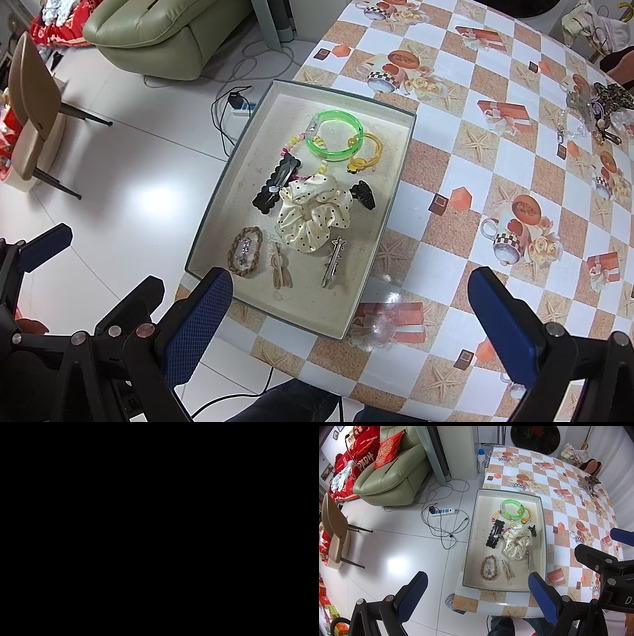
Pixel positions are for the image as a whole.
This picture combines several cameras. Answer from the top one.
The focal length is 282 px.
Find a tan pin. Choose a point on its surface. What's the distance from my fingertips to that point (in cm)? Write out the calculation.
Where the fingertips would meet: at (352, 267), depth ≈ 12.9 cm
Tan pin: at (280, 267), depth ≈ 32.3 cm
Ahead = object depth − fingertip depth = 32.3 − 12.9 = 19.4 cm
Right of the fingertips ≈ -8.5 cm
Down from the fingertips ≈ 5.6 cm
Straight-line distance = √(ahead² + right² + down²) = √(19.4² + (-8.5)² + 5.6²) = 21.9 cm
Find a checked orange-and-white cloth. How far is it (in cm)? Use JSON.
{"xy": [516, 162], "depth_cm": 36.1}
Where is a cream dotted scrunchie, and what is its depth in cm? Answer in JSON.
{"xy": [314, 217], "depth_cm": 31.4}
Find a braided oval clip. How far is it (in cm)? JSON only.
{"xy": [244, 251], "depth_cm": 33.1}
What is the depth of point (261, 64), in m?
1.14
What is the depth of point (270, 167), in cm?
36.7
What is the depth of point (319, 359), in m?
0.29
